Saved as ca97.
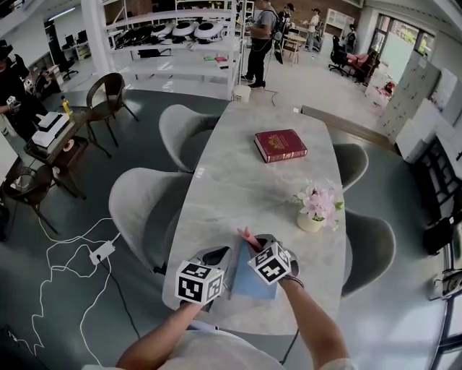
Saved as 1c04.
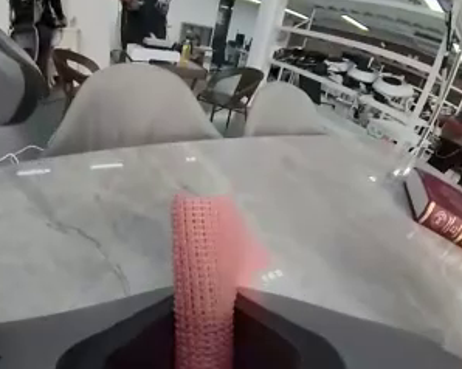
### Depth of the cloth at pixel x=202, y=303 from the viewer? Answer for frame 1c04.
7.5 centimeters.

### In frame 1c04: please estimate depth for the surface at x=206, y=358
7.2 centimeters.

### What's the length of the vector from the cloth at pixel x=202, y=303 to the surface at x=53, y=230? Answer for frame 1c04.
18.3 centimeters.

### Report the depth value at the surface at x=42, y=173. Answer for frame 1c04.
22.8 centimeters.

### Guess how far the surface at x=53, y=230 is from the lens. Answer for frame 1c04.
17.8 centimeters.

